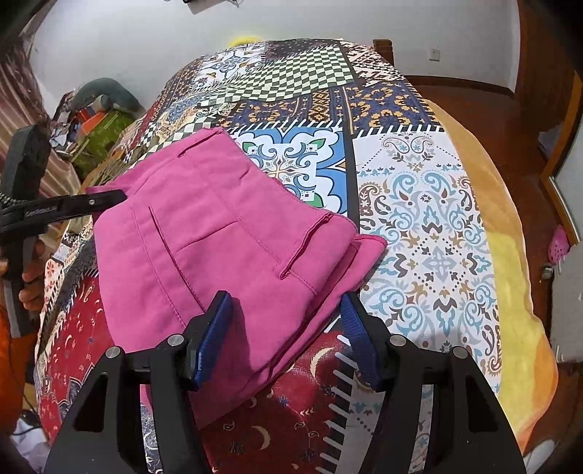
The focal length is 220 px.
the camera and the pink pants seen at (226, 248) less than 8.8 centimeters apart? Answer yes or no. no
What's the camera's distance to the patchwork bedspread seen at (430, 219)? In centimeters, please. Close to 13 centimeters.
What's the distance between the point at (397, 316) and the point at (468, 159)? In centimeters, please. I get 17 centimeters.
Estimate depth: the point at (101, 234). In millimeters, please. Its depth is about 133 millimeters.
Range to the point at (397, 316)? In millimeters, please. 110 millimeters, roughly.
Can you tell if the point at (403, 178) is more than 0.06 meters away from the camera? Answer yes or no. yes
